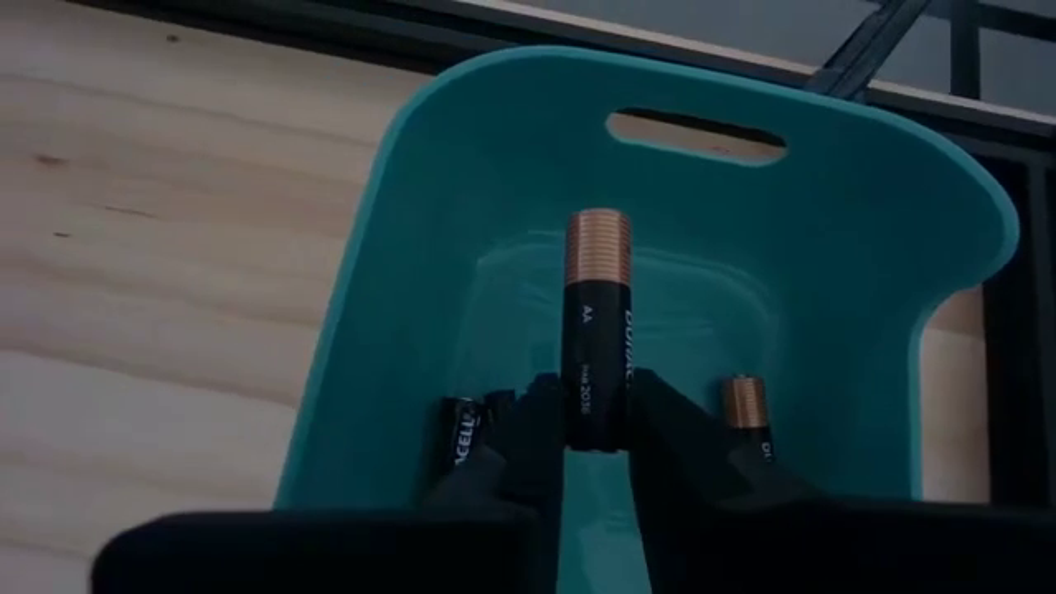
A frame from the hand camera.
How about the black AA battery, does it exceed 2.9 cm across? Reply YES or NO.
NO
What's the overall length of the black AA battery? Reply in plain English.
That's around 4.8 cm.
